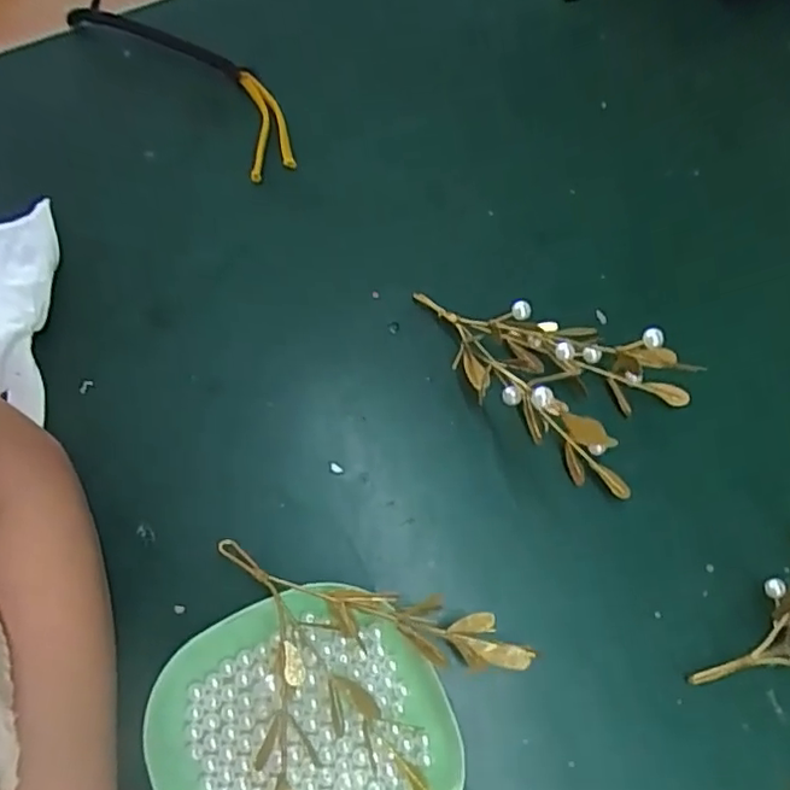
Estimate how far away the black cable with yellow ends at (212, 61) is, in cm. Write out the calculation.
Endpoints: (103, 10), (290, 169)
Real size ≈ 16.0 cm
Size in pixels = sqrt((290 - 103)^2 + (169 - 10)^2) = 245 px
Focal length ≈ 710 px
Distance = focal length * real size / size in pixels = 710 * 16.0 / 245 = 46.4 cm
